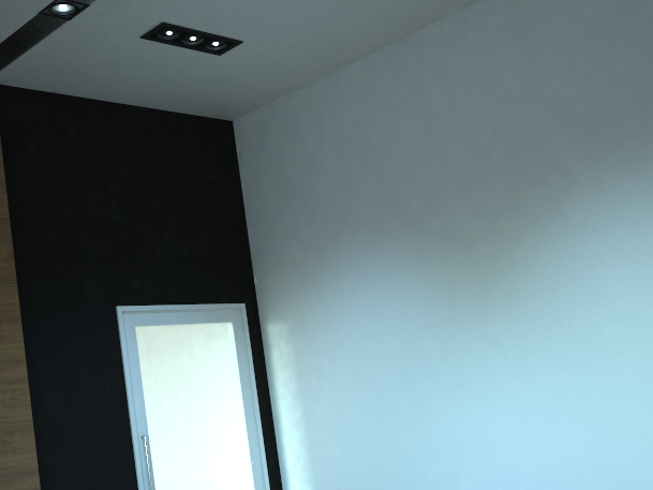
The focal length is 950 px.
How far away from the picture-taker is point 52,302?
21.4 ft

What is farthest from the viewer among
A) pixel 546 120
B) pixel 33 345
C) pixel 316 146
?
pixel 316 146

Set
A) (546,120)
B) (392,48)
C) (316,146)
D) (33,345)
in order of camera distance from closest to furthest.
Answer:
(546,120) < (33,345) < (392,48) < (316,146)

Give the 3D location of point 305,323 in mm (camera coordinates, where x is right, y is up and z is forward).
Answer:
(-167, -614, 7426)

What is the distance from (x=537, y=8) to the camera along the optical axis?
19.8 ft

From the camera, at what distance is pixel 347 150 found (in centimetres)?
715

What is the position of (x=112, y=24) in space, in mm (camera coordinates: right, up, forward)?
(-1303, 1337, 5969)

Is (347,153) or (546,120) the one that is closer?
(546,120)

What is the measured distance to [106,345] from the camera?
6.74 meters

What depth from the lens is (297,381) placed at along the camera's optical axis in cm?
747

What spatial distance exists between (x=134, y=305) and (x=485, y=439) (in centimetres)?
272

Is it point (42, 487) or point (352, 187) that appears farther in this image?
point (352, 187)

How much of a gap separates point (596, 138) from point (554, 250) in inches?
28.1

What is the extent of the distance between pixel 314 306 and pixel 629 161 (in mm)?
2767

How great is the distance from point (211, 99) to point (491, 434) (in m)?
3.37

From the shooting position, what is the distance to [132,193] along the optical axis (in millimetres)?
7209

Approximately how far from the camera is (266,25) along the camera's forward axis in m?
6.29

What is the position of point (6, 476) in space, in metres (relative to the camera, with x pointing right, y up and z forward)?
(-2.00, -1.45, 5.91)

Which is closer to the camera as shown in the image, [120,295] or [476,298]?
[476,298]

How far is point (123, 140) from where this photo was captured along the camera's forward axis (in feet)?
23.8

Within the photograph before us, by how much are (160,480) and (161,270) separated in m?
1.57

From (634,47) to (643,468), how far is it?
2438 millimetres

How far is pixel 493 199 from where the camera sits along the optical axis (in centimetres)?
621
